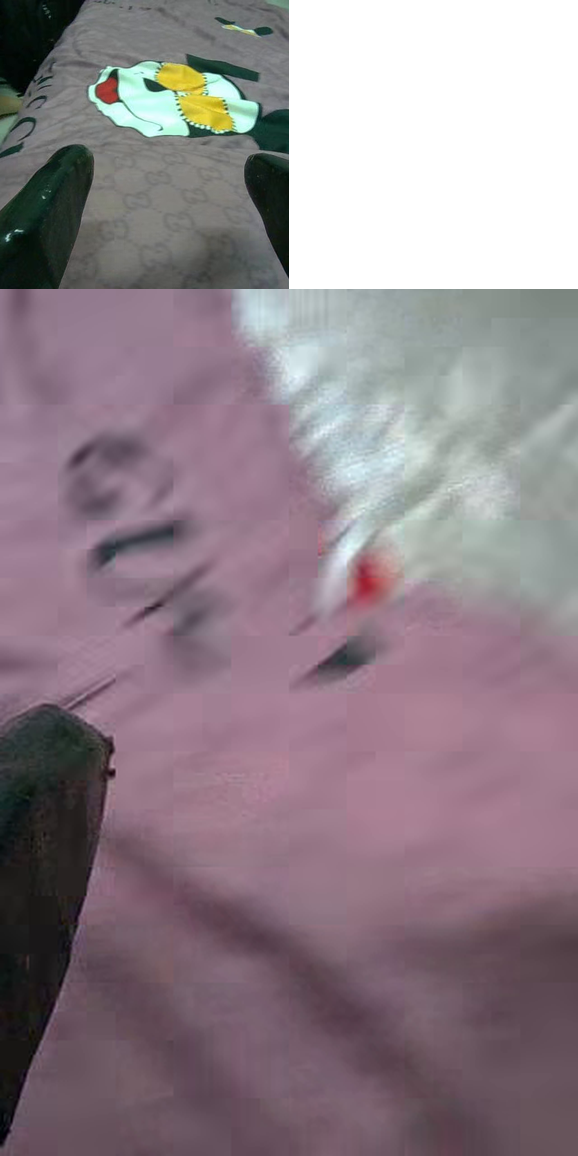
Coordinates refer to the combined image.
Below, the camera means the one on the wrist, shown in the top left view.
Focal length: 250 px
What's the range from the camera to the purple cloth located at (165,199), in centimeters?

I'd say 15.4 centimeters.

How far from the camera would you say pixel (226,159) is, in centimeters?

Pixel (226,159) sits about 19.2 centimeters away.

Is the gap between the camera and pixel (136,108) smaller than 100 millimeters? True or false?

False

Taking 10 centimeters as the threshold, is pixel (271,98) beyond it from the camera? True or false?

True

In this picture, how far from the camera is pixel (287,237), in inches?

It's about 2.8 inches away.

